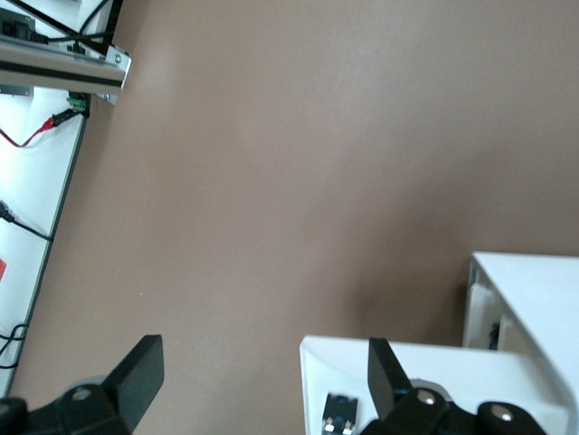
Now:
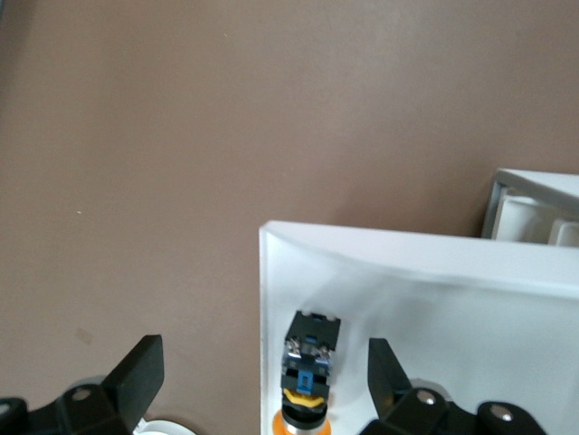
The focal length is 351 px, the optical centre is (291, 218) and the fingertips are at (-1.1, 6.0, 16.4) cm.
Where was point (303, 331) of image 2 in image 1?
[333, 411]
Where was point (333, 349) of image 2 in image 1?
[354, 423]
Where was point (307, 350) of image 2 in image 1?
[337, 425]
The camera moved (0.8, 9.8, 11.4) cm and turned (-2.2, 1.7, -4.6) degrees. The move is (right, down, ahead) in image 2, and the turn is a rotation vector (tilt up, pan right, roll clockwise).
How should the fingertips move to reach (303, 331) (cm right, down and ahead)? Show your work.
Match in image 1: (333, 411)
Lens distortion: small
Without the rotation = (333, 411) rotated by (2.2, -1.7, 4.6) degrees = (307, 396)
Disparity in y = 396 - 331 = 65 px
Pixels from centre = 396 - 218 = 178 px
Depth = (focal length · move down - pixels from centre · move ahead) / disparity = (351 · 9.8 - 178 · 11.4) / 65 = (3439.8 - 2029.2) / 65 = 1410.6 / 65 = 21.7 cm
Right of the camera = (x - centre x) · depth / focal length = (303 - 291) · 21.7 / 351 = 0.7 cm
Down from the camera = (y - centre y) · depth / focal length = (331 - 218) · 21.7 / 351 = 7.0 cm
From the fingertips = (right, down, depth) - fingertips = (0.7, 7.0, 21.7) - (-1.1, 6.0, 16.4) = (1.8, 1.0, 5.3) cm
Between the fingers? no
